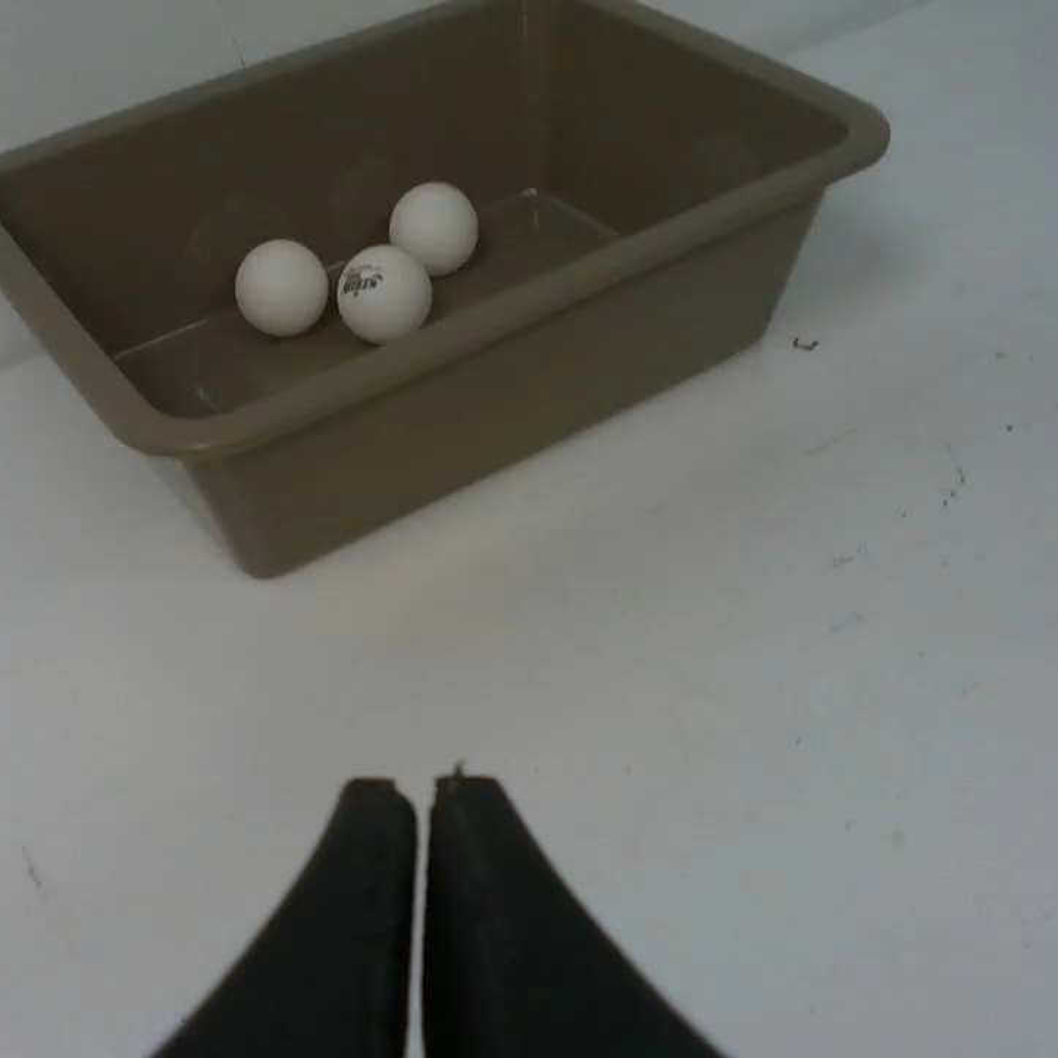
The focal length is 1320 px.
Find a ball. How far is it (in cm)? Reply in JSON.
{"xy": [435, 218], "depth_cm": 58.1}
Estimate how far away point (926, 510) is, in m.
0.47
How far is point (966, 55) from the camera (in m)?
0.72
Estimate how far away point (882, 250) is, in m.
0.59
